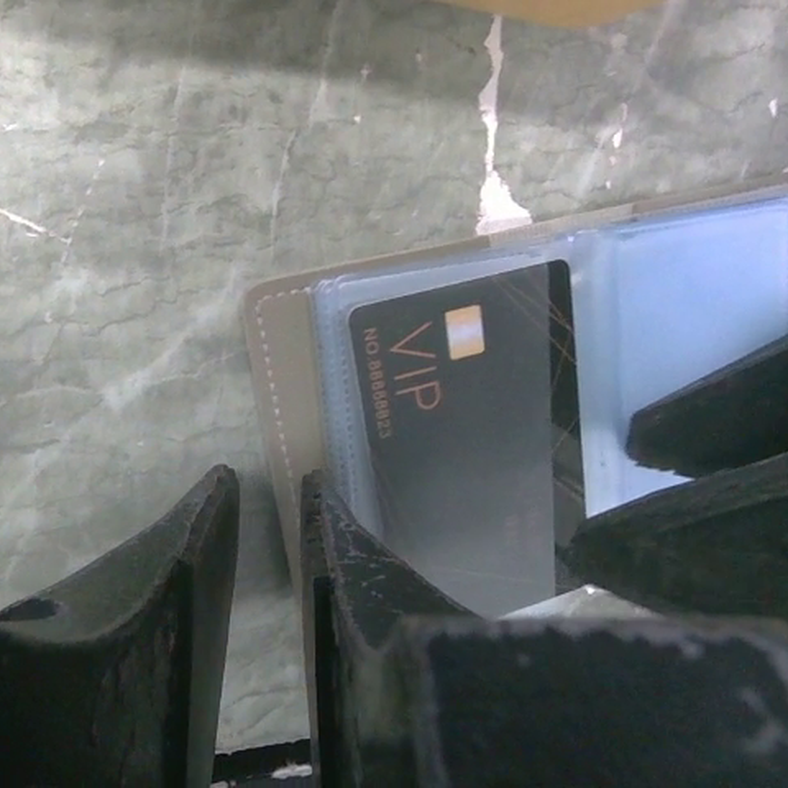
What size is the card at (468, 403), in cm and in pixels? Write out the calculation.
Physical span ≈ 7.1 cm
Edge pixels: (458, 285), (484, 573)
Span in the image = √((484 − 458)² + (573 − 285)²) = 289 px
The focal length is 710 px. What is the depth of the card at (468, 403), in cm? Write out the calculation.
Depth = focal length × physical span / span in the image = 710 × 7.1 / 289 = 17.4 cm
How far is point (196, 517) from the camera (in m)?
0.11
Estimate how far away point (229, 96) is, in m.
0.14
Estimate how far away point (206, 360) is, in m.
0.15
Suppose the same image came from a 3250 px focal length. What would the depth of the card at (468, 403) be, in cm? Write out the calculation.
Depth = focal length × physical span / span in the image = 3250 × 7.1 / 289 = 79.8 cm
